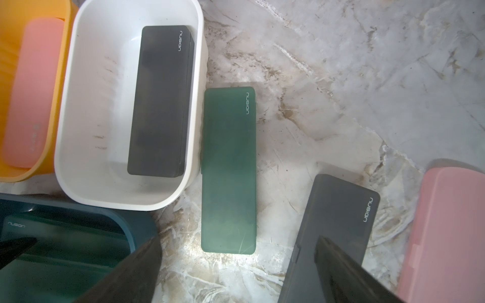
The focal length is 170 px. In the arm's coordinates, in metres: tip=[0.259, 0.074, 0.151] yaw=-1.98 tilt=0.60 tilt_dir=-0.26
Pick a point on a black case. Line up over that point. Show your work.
Black case: pixel (161, 100)
Where the gripper would land: (250, 207)
Gap right in the image: about -0.117 m
Gap up in the image: about 0.129 m
Image right, in the arm's axes = (cos(yaw), sin(yaw)) = (cos(-1.98), sin(-1.98)) = (-0.398, -0.917)
Image up, in the arm's axes = (-sin(yaw), cos(yaw)) = (0.917, -0.398)
Move = gap right * image right + gap up * image up = -0.117 * (-0.398, -0.917) + 0.129 * (0.917, -0.398) = (0.165, 0.056) m
New position = tip + move = (0.259, 0.074) + (0.165, 0.056) = (0.424, 0.130) m
Length of the move = sqrt(0.165^2 + 0.056^2) = 0.174 m
Lined up before moving (within 0.02 m)? 0.174 >= 0.02, so no
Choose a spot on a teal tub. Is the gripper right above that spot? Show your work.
Teal tub: pixel (112, 213)
Where the gripper would land: (250, 207)
Gap right in the image: about -0.144 m
Gap up in the image: about -0.002 m
Image right, in the arm's axes = (cos(yaw), sin(yaw)) = (cos(-1.98), sin(-1.98)) = (-0.398, -0.917)
Image up, in the arm's axes = (-sin(yaw), cos(yaw)) = (0.917, -0.398)
Move = gap right * image right + gap up * image up = -0.144 * (-0.398, -0.917) + (-0.002) * (0.917, -0.398) = (0.055, 0.133) m
New position = tip + move = (0.259, 0.074) + (0.055, 0.133) = (0.314, 0.207) m
Length of the move = sqrt(0.055^2 + 0.133^2) = 0.144 m
Lined up (within 0.02 m)? 0.144 >= 0.02, so no
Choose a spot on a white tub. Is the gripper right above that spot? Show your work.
White tub: pixel (66, 105)
Where the gripper would land: (250, 207)
Gap right in the image: about -0.213 m
Gap up in the image: about 0.111 m
Image right, in the arm's axes = (cos(yaw), sin(yaw)) = (cos(-1.98), sin(-1.98)) = (-0.398, -0.917)
Image up, in the arm's axes = (-sin(yaw), cos(yaw)) = (0.917, -0.398)
Move = gap right * image right + gap up * image up = -0.213 * (-0.398, -0.917) + 0.111 * (0.917, -0.398) = (0.187, 0.151) m
New position = tip + move = (0.259, 0.074) + (0.187, 0.151) = (0.446, 0.225) m
Length of the move = sqrt(0.187^2 + 0.151^2) = 0.240 m
Lined up (within 0.02 m)? 0.240 >= 0.02, so no
